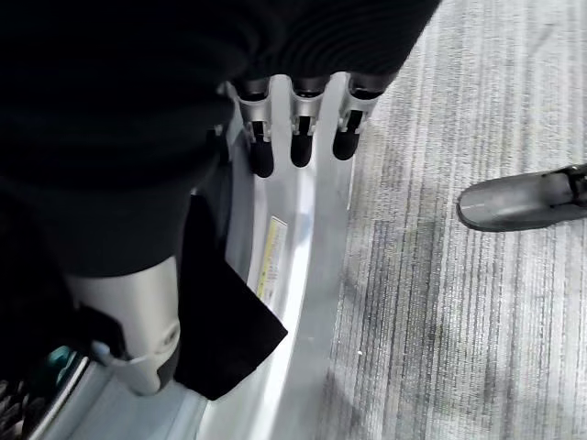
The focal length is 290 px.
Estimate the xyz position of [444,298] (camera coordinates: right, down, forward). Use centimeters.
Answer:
(25.6, 10.1, 44.7)

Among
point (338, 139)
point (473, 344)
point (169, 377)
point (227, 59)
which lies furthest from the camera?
point (473, 344)

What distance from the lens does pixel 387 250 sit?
19.07 inches

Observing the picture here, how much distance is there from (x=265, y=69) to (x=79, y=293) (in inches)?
3.01

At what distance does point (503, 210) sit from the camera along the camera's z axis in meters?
0.429

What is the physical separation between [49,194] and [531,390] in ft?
1.865

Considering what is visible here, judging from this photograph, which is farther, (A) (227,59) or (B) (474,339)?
(B) (474,339)

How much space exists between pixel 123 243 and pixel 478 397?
52.9 centimetres

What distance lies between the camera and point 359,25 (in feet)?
0.228

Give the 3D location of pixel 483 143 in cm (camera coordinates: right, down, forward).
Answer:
(32.0, -14.0, 45.2)

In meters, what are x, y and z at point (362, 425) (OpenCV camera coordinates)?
(0.131, 0.301, 0.451)

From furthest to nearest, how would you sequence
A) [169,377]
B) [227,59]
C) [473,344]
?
[473,344] > [169,377] > [227,59]

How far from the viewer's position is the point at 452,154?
469mm

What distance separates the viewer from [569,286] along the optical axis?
1.306 feet

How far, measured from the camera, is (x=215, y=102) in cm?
6.3

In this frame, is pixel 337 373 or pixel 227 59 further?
pixel 337 373

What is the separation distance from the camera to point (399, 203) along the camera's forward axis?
0.489m

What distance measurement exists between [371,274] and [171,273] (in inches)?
17.95

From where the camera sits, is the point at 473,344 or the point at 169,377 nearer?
the point at 169,377

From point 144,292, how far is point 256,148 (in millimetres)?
111

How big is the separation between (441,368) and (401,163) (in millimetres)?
330

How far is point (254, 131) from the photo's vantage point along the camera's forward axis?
154 mm

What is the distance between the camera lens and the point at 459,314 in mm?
437
